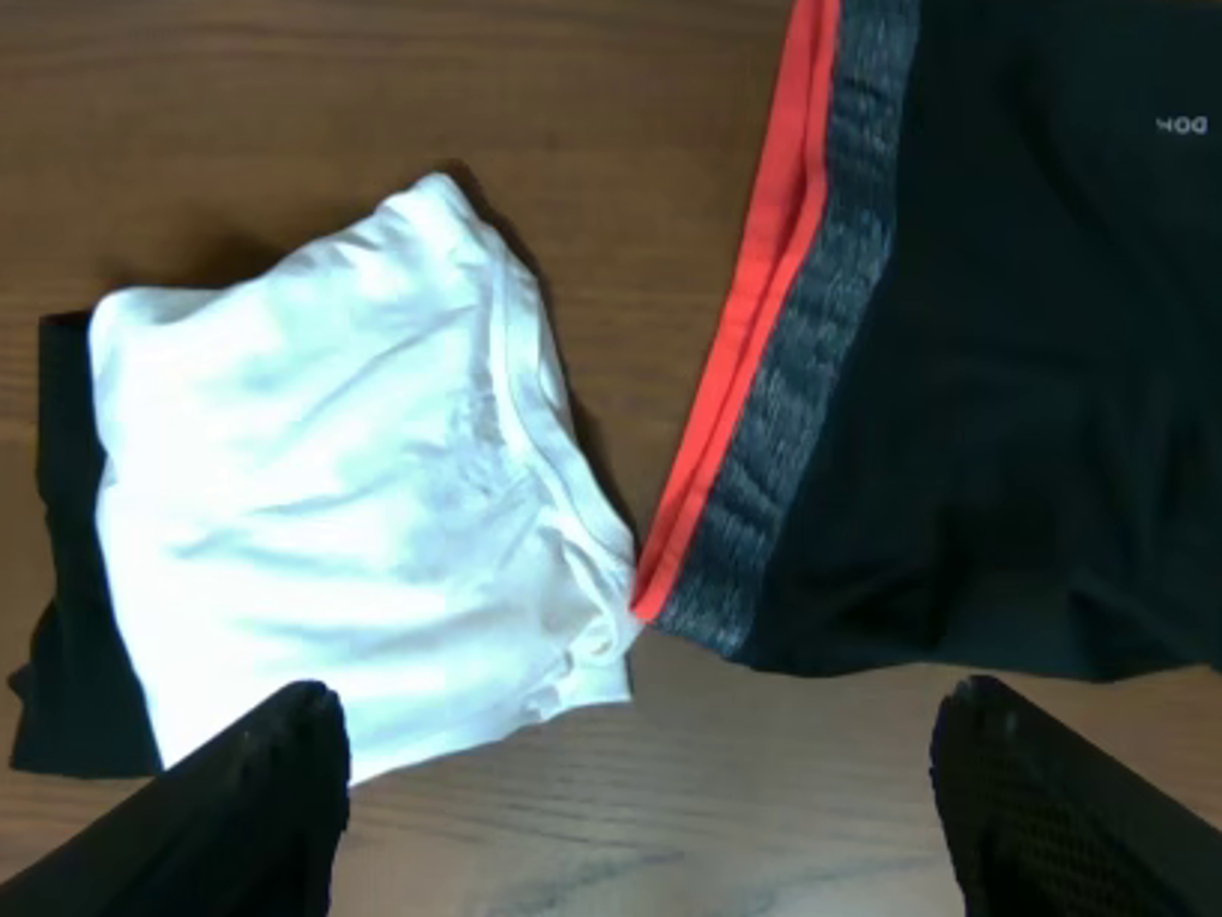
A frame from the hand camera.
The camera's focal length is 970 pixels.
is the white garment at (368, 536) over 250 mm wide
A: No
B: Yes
A
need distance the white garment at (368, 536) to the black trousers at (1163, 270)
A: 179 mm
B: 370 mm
B
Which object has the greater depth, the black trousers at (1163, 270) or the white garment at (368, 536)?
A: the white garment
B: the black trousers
B
